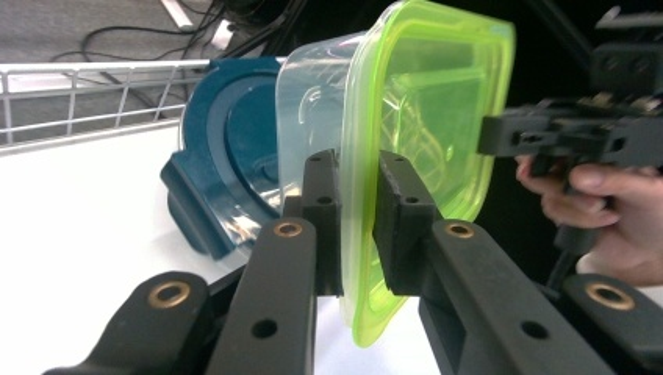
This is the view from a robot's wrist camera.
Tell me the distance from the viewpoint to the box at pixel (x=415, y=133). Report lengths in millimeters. 188 millimeters
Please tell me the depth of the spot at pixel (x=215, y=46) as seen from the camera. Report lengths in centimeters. 182.1 centimeters
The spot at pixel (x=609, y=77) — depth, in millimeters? 232 millimeters
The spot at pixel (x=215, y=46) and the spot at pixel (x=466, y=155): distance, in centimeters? 190.7 centimeters
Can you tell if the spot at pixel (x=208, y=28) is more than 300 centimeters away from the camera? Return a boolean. False
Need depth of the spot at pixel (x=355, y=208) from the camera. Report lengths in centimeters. 10.3 centimeters
